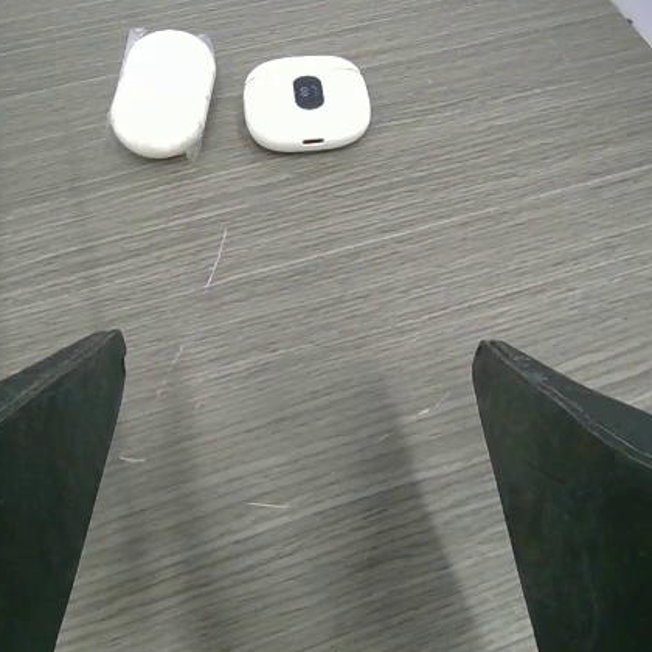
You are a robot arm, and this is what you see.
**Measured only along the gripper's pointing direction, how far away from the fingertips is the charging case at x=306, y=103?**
approx. 13.2 centimetres

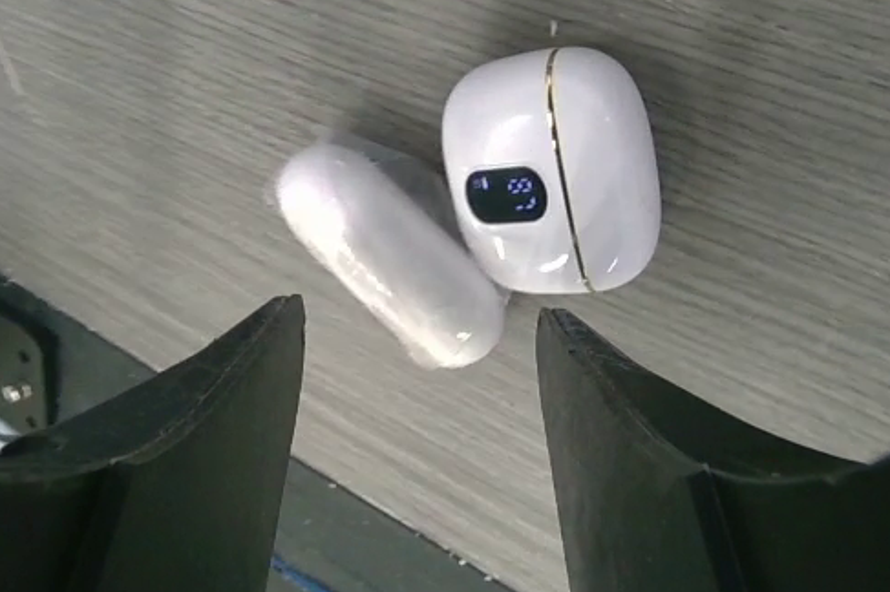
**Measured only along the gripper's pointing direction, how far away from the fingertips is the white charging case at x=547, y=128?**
approx. 2.5 centimetres

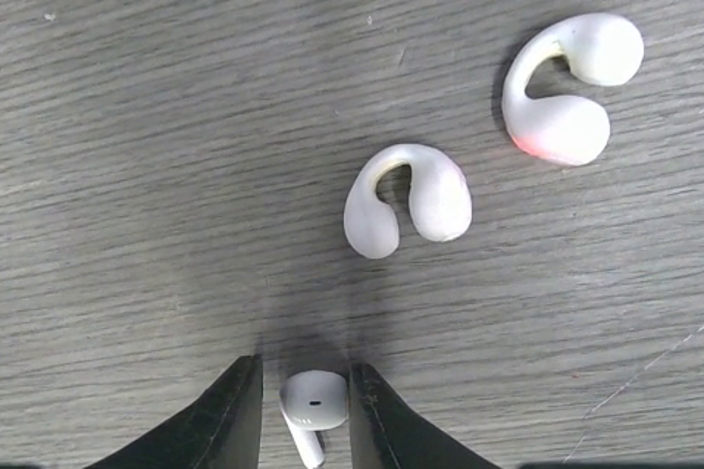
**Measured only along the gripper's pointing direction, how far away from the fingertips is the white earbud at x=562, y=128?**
approx. 1.6 centimetres

